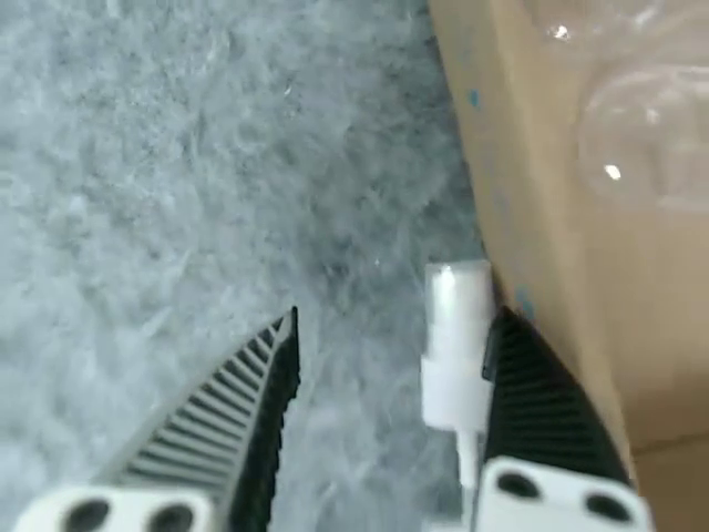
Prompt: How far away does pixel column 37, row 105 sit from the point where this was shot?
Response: 14.1 cm.

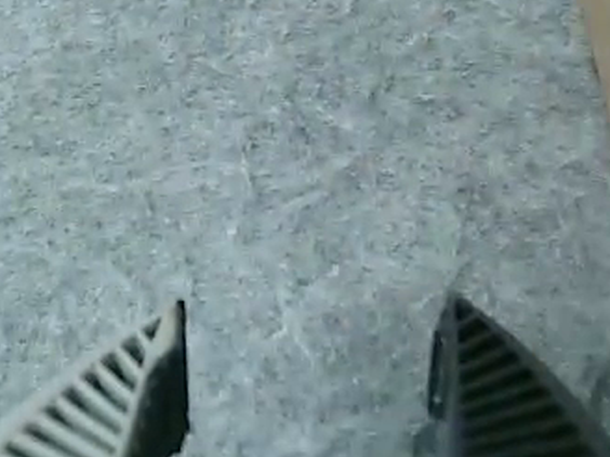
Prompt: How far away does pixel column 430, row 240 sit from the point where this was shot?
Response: 26.5 cm.

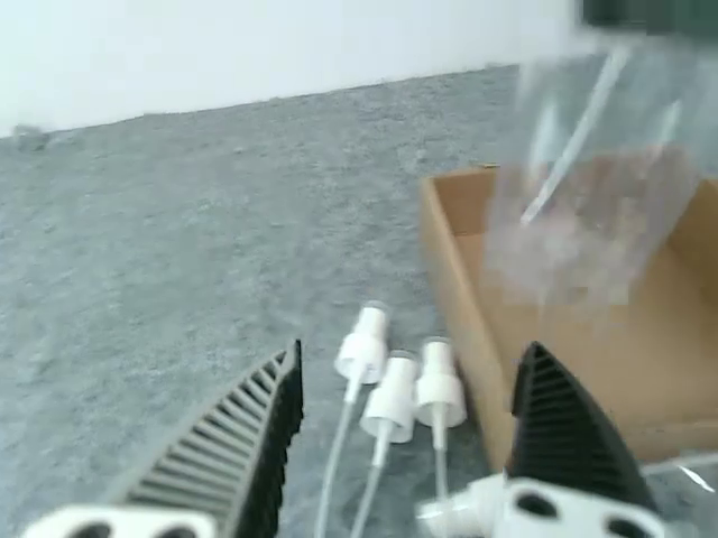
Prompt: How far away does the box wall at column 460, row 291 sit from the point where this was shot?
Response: 26.3 cm.

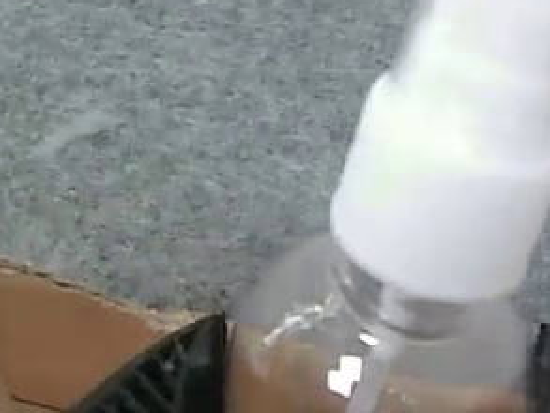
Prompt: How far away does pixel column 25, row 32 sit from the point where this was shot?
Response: 27.8 cm.

